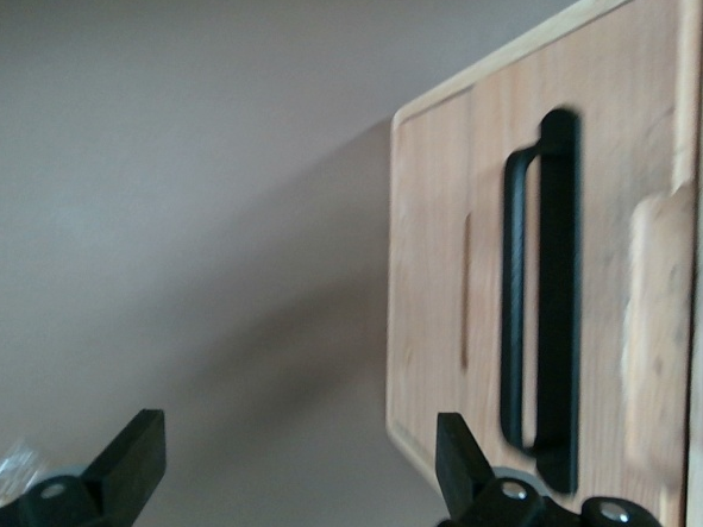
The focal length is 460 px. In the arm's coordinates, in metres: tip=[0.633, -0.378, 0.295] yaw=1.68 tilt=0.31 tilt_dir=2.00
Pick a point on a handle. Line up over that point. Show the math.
Handle: pixel (539, 302)
Spot straight below the gripper: (230, 283)
Error right in the picture ≈ 0.146 m
Error up in the picture ≈ 0.014 m (as if seen from straight overhead; perspective puts the point's pixel below the landing spot)
Picture right, in the arm's axes = (cos(yaw), sin(yaw)) = (cos(1.68), sin(1.68)) = (-0.109, 0.994)
Picture up, in the arm's axes = (-sin(yaw), cos(yaw)) = (-0.994, -0.109)
Move = error right × picture right + error up × picture up = 0.146 × (-0.109, 0.994) + 0.014 × (-0.994, -0.109) = (-0.030, 0.144) m
New position = tip + move = (0.633, -0.378) + (-0.030, 0.144) = (0.603, -0.234) m
Length of the move = √((-0.030)² + 0.144²) = 0.147 m
Lined up before the move (within 0.02 m)? 0.147 ≥ 0.02, so no
